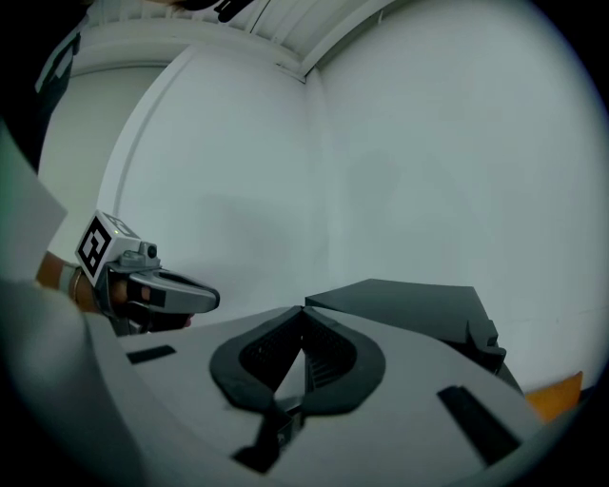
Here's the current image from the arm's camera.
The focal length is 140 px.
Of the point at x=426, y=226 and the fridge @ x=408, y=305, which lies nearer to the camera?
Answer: The fridge @ x=408, y=305.
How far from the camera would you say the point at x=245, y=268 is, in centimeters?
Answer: About 59.8 cm.
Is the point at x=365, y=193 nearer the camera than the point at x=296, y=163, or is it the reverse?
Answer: The point at x=365, y=193.
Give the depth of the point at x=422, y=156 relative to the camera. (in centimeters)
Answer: About 38.7 cm.
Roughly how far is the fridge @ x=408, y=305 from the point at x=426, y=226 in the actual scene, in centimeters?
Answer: About 30.3 cm.
